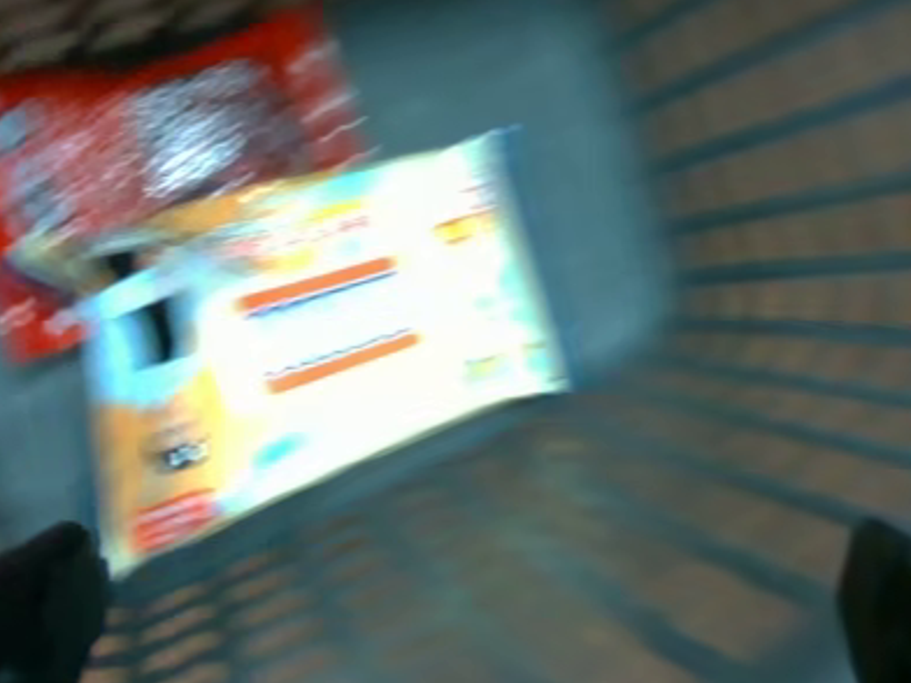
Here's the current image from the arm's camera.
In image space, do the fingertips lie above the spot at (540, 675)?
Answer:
yes
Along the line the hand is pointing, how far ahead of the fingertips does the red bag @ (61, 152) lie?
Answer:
about 0.220 metres
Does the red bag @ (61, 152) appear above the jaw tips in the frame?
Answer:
yes
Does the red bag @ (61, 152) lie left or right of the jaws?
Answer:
left
